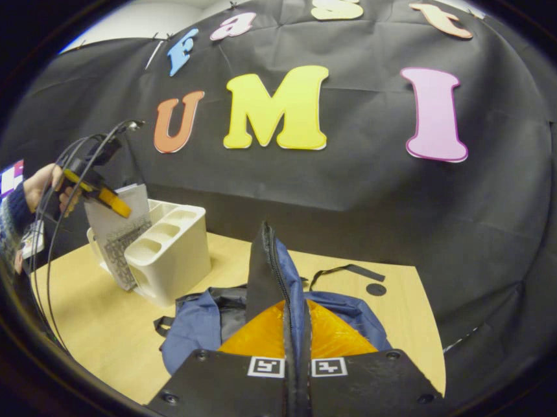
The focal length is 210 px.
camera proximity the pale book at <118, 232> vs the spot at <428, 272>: The pale book at <118, 232>
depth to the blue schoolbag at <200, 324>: 33.1 centimetres
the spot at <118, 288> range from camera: 41.5 centimetres
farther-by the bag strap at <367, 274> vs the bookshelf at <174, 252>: 13.1 centimetres
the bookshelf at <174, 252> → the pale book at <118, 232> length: 15.8 centimetres
